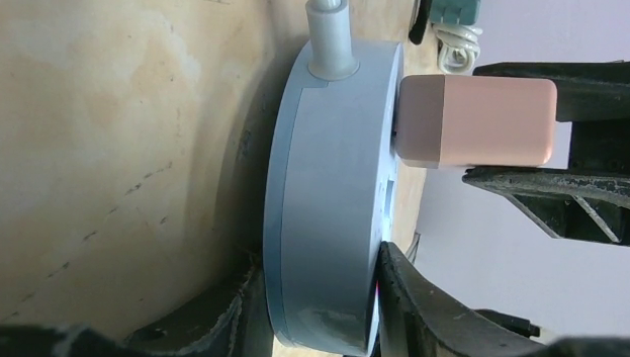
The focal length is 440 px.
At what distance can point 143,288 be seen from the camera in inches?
3.73

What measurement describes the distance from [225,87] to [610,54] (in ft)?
2.420

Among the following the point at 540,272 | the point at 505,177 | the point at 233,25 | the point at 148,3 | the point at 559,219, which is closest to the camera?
the point at 148,3

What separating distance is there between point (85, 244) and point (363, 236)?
6.0 cm

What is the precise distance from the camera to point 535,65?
5.41 inches

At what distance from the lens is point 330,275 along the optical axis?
0.111 metres

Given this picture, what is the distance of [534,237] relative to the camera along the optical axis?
0.715 m

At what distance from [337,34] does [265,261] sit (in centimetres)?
6.0

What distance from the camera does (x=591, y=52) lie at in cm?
66.0

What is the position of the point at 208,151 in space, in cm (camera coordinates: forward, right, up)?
(10.8, -2.6, 0.7)

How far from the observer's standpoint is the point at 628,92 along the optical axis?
135 millimetres

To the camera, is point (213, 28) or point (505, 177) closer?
point (213, 28)

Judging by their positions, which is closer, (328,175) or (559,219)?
(328,175)

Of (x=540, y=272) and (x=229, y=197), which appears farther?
(x=540, y=272)

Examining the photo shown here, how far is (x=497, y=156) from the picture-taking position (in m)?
0.129

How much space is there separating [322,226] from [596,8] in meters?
0.741

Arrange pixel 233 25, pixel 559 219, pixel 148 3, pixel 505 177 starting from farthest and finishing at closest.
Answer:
pixel 559 219, pixel 505 177, pixel 233 25, pixel 148 3

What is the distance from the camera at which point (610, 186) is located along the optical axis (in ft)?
0.437

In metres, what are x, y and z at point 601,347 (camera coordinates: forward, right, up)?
(0.032, 0.022, -0.013)

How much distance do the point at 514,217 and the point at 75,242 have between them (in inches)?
29.57

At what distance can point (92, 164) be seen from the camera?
0.076 metres

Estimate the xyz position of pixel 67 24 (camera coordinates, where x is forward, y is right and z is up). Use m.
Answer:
(0.067, -0.037, 0.023)

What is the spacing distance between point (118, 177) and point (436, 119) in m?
0.089
